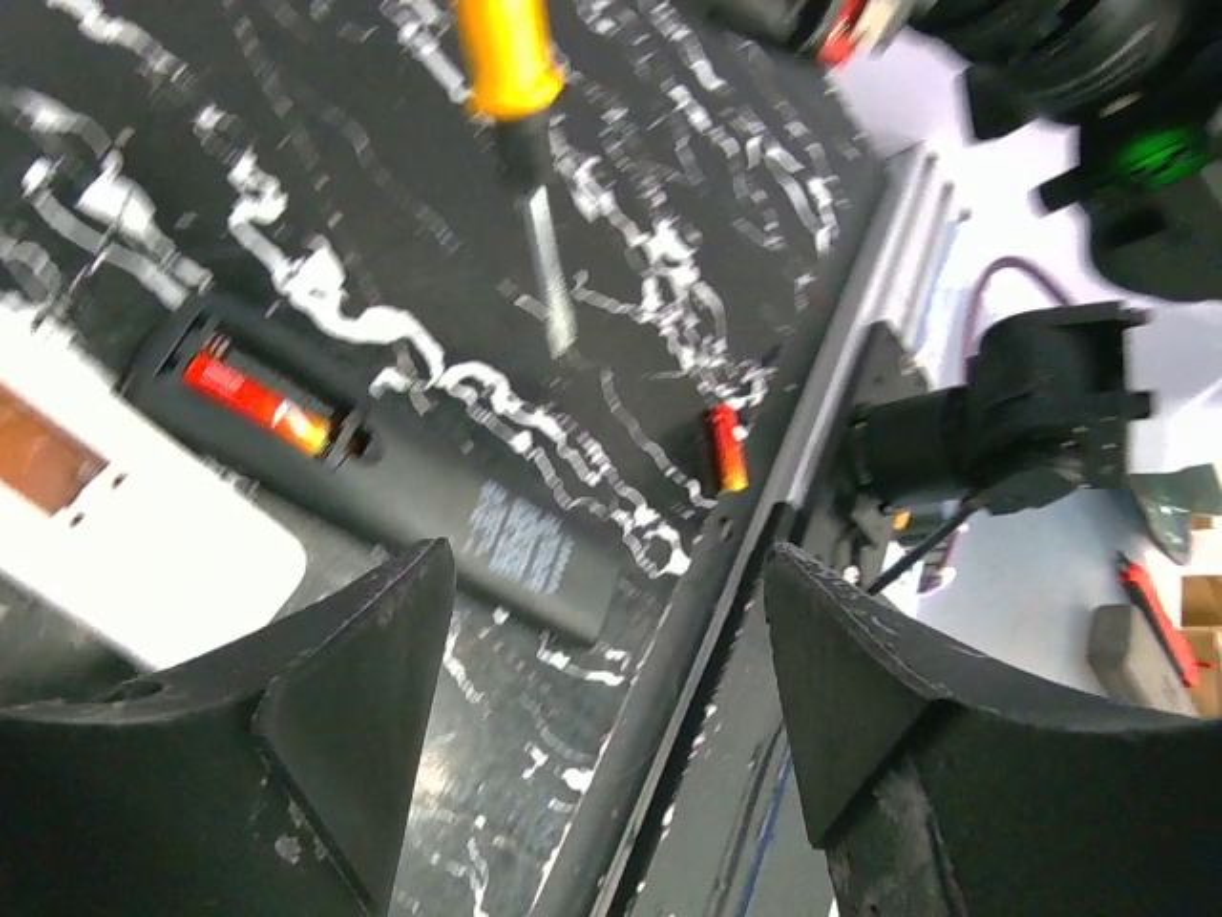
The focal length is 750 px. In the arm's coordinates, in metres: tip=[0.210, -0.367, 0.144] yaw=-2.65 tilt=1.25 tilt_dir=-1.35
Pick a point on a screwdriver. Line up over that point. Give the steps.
Screwdriver: at (506, 37)
Going straight down, the gripper lands at: (357, 608)
Error right in the image ≈ -0.038 m, after correcting for the viewing angle (in raw pixels, the point is right of the landing spot)
Error up in the image ≈ 0.095 m
Image right, in the arm's axes = (cos(yaw), sin(yaw)) = (cos(-2.65), sin(-2.65)) = (-0.882, -0.472)
Image up, in the arm's axes = (-sin(yaw), cos(yaw)) = (0.472, -0.882)
Move = error right · image right + error up · image up = -0.038 · (-0.882, -0.472) + 0.095 · (0.472, -0.882) = (0.078, -0.066) m
Target = tip + move = (0.210, -0.367) + (0.078, -0.066) = (0.288, -0.433) m
Length of the move = √(0.078² + (-0.066)²) = 0.102 m
Lined up to begin with (within 0.02 m)? 0.102 ≥ 0.02, so no
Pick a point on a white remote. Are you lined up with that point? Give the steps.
White remote: at (128, 535)
Going straight down, the gripper lands at: (357, 608)
Error right in the image ≈ -0.070 m
Error up in the image ≈ 0.013 m
Image right, in the arm's axes = (cos(yaw), sin(yaw)) = (cos(-2.65), sin(-2.65)) = (-0.882, -0.472)
Image up, in the arm's axes = (-sin(yaw), cos(yaw)) = (0.472, -0.882)
Move = error right · image right + error up · image up = -0.070 · (-0.882, -0.472) + 0.013 · (0.472, -0.882) = (0.068, 0.022) m
Target = tip + move = (0.210, -0.367) + (0.068, 0.022) = (0.278, -0.345) m
Length of the move = √(0.068² + 0.022²) = 0.071 m
Lined up (within 0.02 m)? 0.071 ≥ 0.02, so no
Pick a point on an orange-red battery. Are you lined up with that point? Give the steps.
Orange-red battery: at (210, 373)
Going straight down, the gripper lands at: (357, 608)
Error right in the image ≈ -0.059 m
Error up in the image ≈ 0.062 m
Image right, in the arm's axes = (cos(yaw), sin(yaw)) = (cos(-2.65), sin(-2.65)) = (-0.882, -0.472)
Image up, in the arm's axes = (-sin(yaw), cos(yaw)) = (0.472, -0.882)
Move = error right · image right + error up · image up = -0.059 · (-0.882, -0.472) + 0.062 · (0.472, -0.882) = (0.081, -0.027) m
Target = tip + move = (0.210, -0.367) + (0.081, -0.027) = (0.291, -0.394) m
Length of the move = √(0.081² + (-0.027)²) = 0.085 m
Lined up (within 0.02 m)? 0.085 ≥ 0.02, so no
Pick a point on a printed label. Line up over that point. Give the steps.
Printed label: at (516, 535)
Going straight down, the gripper lands at: (357, 608)
Error right in the image ≈ 0.051 m
Error up in the image ≈ 0.029 m
Image right, in the arm's axes = (cos(yaw), sin(yaw)) = (cos(-2.65), sin(-2.65)) = (-0.882, -0.472)
Image up, in the arm's axes = (-sin(yaw), cos(yaw)) = (0.472, -0.882)
Move = error right · image right + error up · image up = 0.051 · (-0.882, -0.472) + 0.029 · (0.472, -0.882) = (-0.031, -0.050) m
Target = tip + move = (0.210, -0.367) + (-0.031, -0.050) = (0.179, -0.417) m
Length of the move = √((-0.031)² + (-0.050)²) = 0.059 m
Lined up to begin with (within 0.02 m)? 0.059 ≥ 0.02, so no
